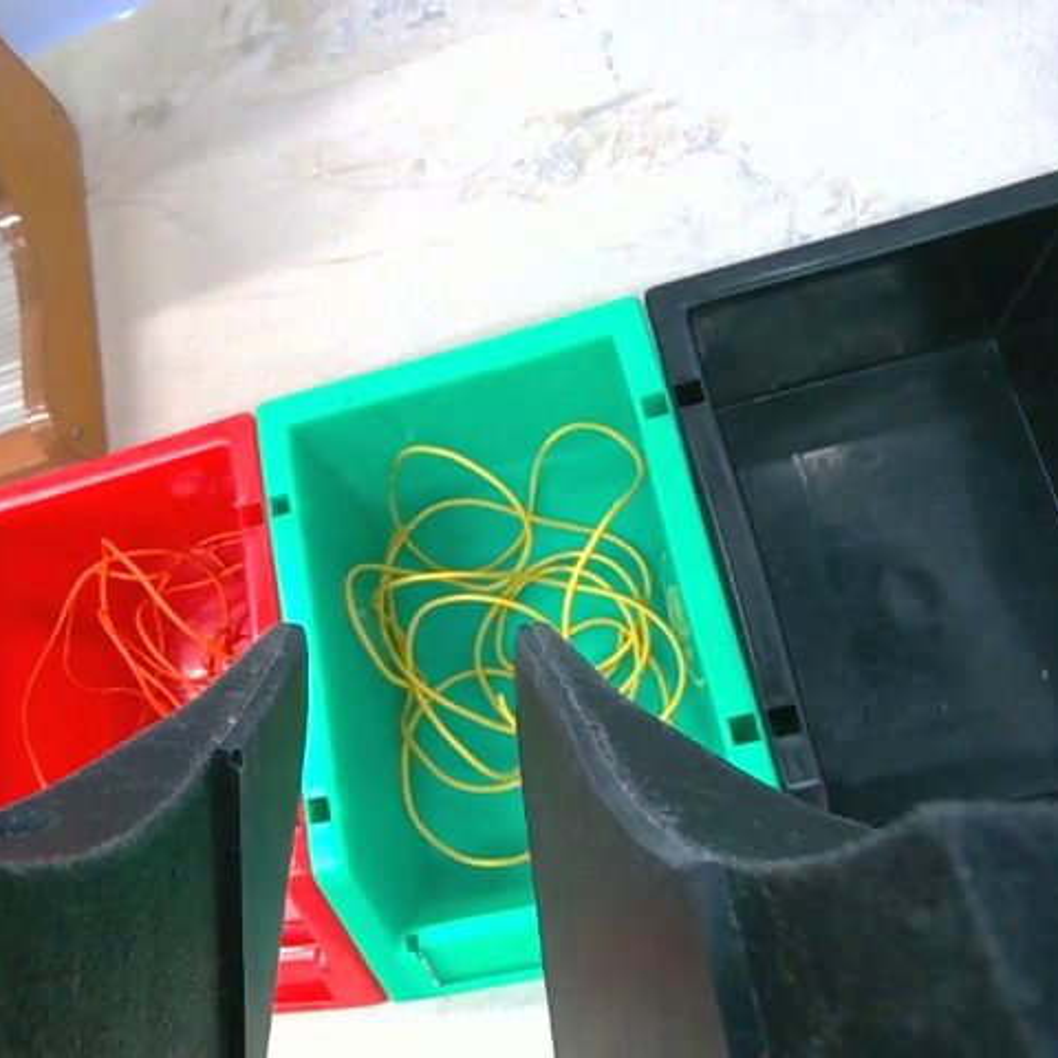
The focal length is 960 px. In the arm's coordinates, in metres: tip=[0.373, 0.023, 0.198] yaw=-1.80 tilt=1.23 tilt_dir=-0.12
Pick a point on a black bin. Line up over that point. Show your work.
Black bin: pixel (1034, 618)
Going straight down, the gripper lands at: (581, 758)
Error right in the image ≈ 0.141 m
Error up in the image ≈ 0.038 m
Image right, in the arm's axes = (cos(yaw), sin(yaw)) = (cos(-1.80), sin(-1.80)) = (-0.227, -0.974)
Image up, in the arm's axes = (-sin(yaw), cos(yaw)) = (0.974, -0.227)
Move = error right × image right + error up × image up = 0.141 × (-0.227, -0.974) + 0.038 × (0.974, -0.227) = (0.005, -0.146) m
Target = tip + move = (0.373, 0.023) + (0.005, -0.146) = (0.378, -0.123) m
Distance to move = √(0.005² + (-0.146)²) = 0.146 m
Lined up already (within 0.02 m)? 0.146 ≥ 0.02, so no
